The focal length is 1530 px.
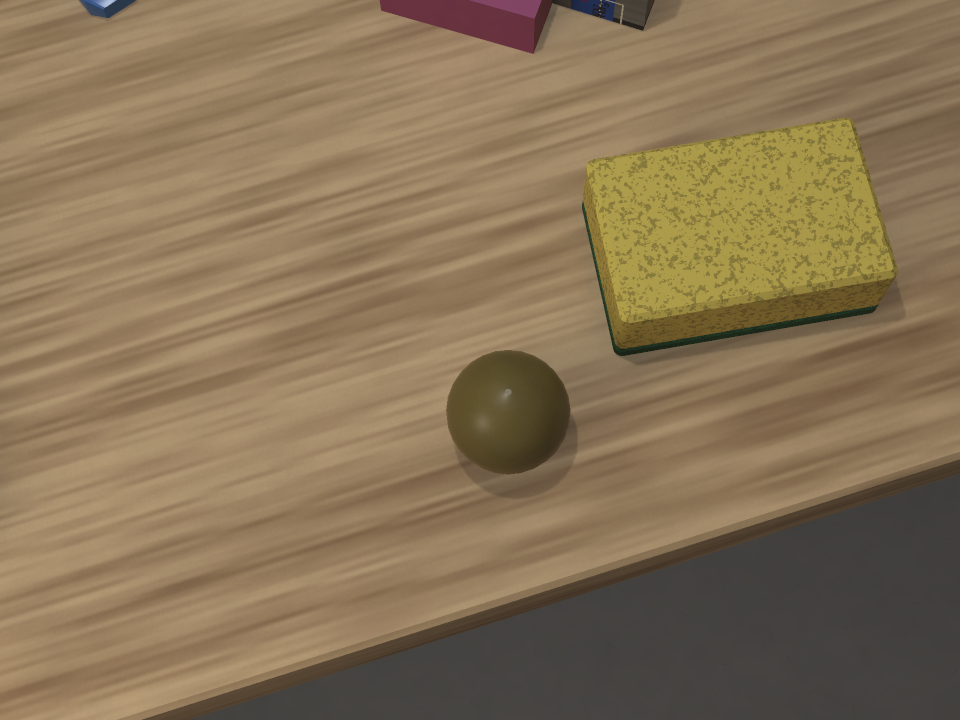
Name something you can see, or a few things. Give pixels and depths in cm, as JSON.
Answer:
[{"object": "ball", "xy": [508, 412], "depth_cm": 47.0}]

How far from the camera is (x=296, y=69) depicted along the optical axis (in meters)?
0.558

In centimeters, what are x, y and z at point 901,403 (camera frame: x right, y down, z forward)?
(14.1, 1.5, 51.0)

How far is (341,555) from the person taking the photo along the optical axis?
49.5 centimetres

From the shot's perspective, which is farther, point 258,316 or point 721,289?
point 258,316

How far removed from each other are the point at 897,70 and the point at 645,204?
12.4 cm

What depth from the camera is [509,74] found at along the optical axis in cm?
55.5

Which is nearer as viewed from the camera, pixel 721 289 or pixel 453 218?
pixel 721 289

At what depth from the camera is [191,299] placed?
52.7cm

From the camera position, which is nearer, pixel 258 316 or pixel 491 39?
pixel 258 316

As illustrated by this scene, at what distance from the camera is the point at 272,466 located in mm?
506

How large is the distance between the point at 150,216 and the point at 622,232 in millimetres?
168

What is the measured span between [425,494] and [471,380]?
4.7 cm

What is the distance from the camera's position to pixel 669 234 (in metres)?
0.496

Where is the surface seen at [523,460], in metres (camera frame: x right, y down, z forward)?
(0.014, 0.031, 0.477)

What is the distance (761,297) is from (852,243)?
35 millimetres

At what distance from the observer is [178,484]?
1.654 ft

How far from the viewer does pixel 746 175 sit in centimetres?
50.3
